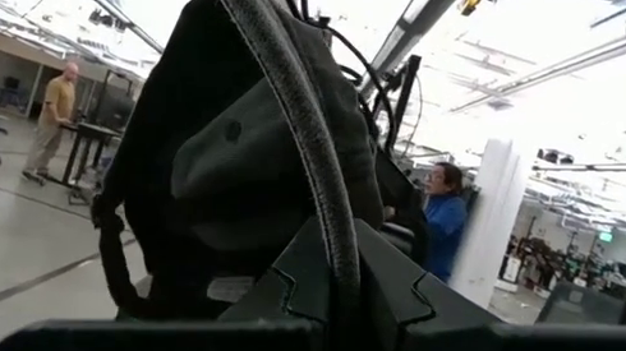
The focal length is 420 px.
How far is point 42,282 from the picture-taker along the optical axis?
280.2 centimetres

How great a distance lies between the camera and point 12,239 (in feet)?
11.002

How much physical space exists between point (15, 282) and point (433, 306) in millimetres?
3359

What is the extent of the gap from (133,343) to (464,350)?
0.032m

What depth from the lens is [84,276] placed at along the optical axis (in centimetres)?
314.4

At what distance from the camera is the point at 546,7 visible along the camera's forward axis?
10.241 ft

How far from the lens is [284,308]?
2.42 inches

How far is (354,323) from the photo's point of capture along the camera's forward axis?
8.1cm

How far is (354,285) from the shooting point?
80mm

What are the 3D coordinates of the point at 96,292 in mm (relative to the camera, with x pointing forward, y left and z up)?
(2948, 1570, -853)

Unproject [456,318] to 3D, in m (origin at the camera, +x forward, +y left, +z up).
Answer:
(0.059, -0.020, -0.020)

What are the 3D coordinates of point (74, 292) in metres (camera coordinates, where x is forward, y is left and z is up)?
(2.819, 1.656, -0.818)

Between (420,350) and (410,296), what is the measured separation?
0.013m

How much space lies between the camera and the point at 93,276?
3196 mm

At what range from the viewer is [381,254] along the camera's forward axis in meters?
0.082
